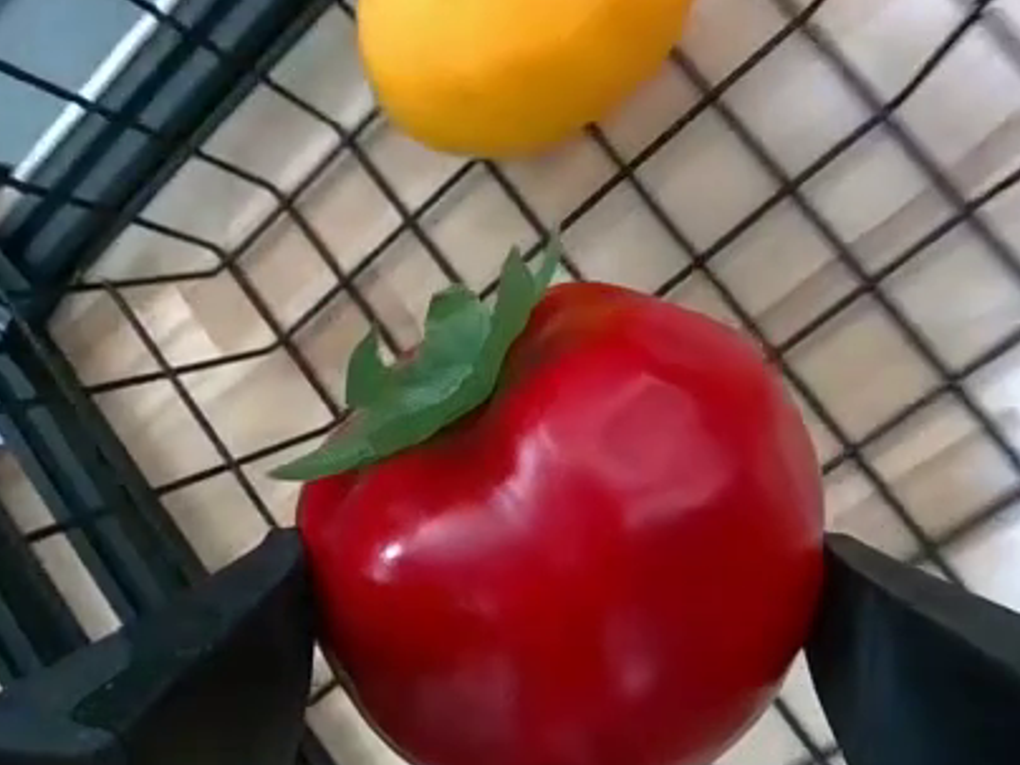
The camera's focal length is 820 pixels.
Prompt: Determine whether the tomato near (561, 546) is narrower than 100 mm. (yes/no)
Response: Yes

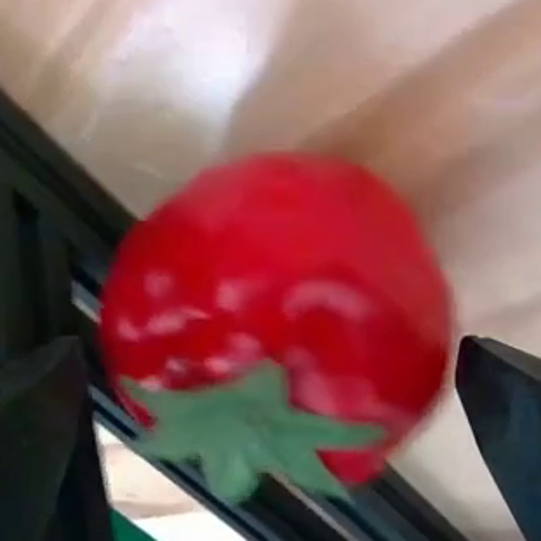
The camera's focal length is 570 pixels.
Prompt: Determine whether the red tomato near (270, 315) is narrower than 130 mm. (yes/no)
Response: Yes

